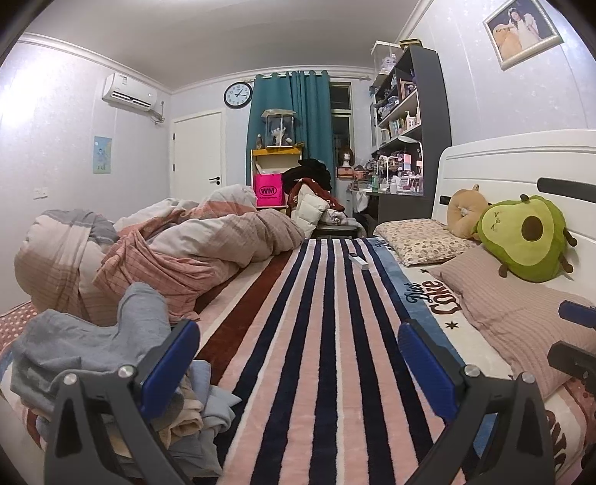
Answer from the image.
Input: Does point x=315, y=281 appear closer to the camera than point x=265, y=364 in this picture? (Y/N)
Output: N
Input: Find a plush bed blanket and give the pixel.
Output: x=320, y=339
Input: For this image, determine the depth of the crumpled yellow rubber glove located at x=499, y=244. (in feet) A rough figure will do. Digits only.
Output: not in frame
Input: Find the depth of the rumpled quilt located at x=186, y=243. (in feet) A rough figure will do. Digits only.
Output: 2
